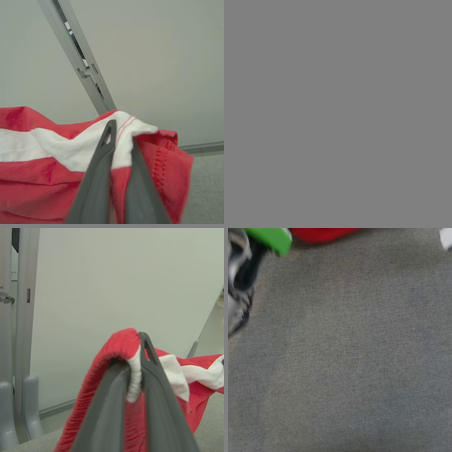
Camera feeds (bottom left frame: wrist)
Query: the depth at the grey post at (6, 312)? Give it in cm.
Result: 40.8 centimetres
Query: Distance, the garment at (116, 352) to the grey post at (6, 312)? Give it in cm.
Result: 40.8 centimetres
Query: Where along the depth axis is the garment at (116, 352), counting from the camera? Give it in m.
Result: 0.081 metres
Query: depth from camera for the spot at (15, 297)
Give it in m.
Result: 0.402 metres
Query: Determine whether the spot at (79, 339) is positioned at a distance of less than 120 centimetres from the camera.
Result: yep
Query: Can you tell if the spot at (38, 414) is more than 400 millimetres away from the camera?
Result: yep
